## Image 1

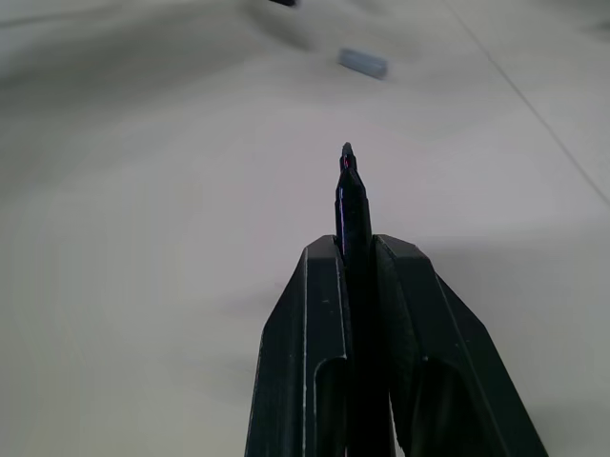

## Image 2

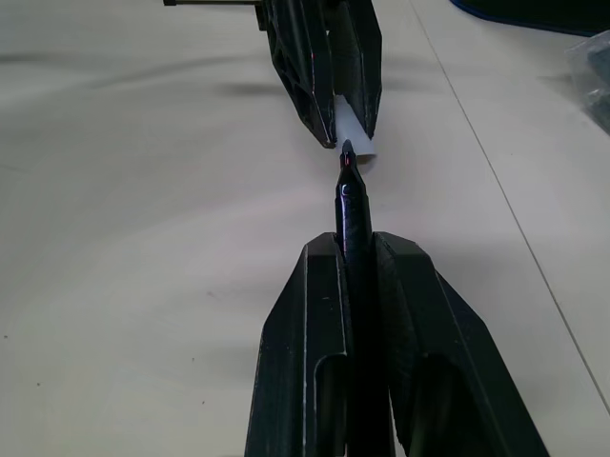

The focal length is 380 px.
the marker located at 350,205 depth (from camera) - 9.6 cm
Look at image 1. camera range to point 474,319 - 6.4 cm
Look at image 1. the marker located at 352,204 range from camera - 9.4 cm
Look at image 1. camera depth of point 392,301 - 7.1 cm
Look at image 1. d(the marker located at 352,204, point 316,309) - 3.7 cm
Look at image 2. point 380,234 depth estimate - 9.1 cm
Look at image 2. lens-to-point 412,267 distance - 7.1 cm
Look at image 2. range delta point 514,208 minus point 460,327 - 19.5 cm
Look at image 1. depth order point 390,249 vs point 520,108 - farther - Point 520,108
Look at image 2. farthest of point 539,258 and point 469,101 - Point 469,101
